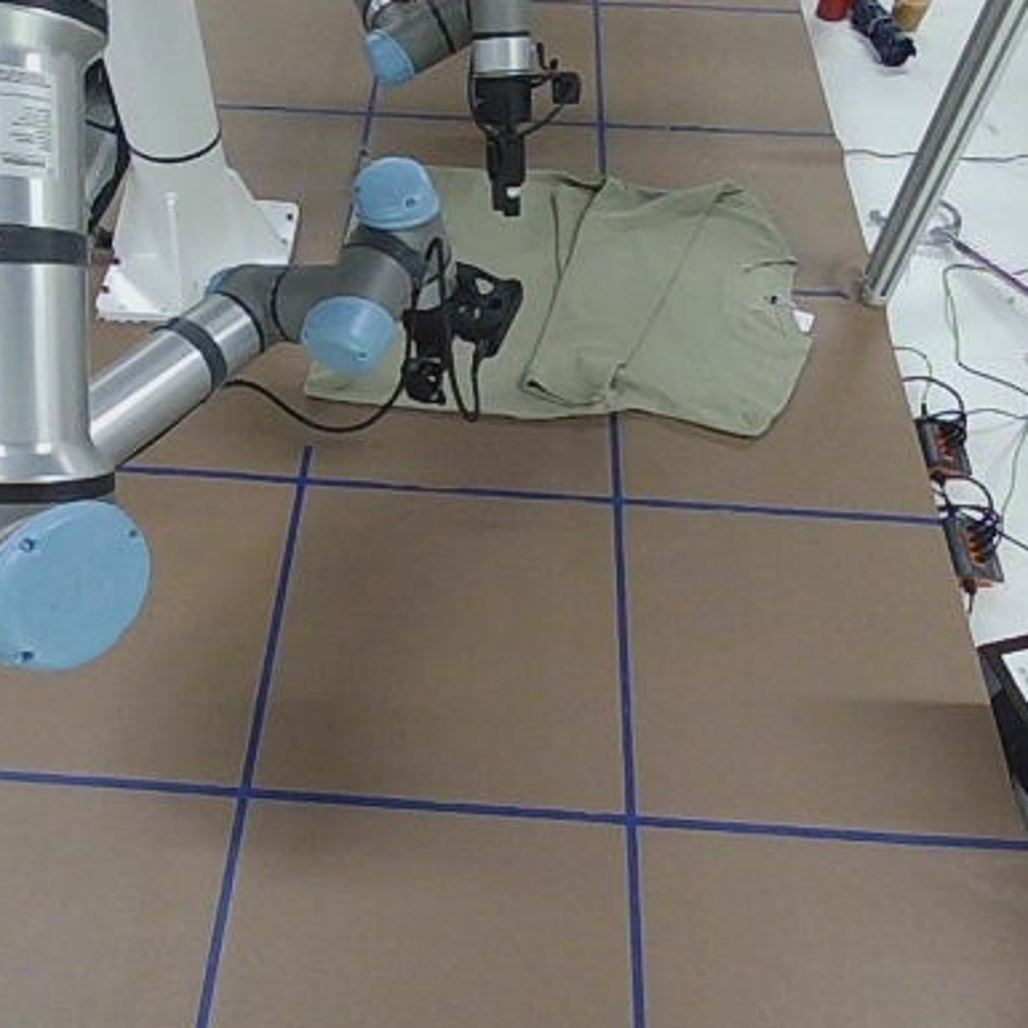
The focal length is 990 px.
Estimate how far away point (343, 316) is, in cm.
87.0
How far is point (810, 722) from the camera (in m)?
1.07
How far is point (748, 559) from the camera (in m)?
1.19
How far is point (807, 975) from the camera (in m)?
0.92
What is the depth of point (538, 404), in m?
1.32
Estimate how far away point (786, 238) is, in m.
1.52
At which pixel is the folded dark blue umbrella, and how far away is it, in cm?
(871, 17), 203.3 cm
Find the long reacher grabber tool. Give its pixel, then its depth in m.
(946, 233), 1.679 m
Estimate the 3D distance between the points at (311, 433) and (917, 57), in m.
1.56
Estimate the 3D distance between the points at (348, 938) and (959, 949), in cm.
57.9
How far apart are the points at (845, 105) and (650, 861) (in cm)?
158.3
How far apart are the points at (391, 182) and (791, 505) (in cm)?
66.0
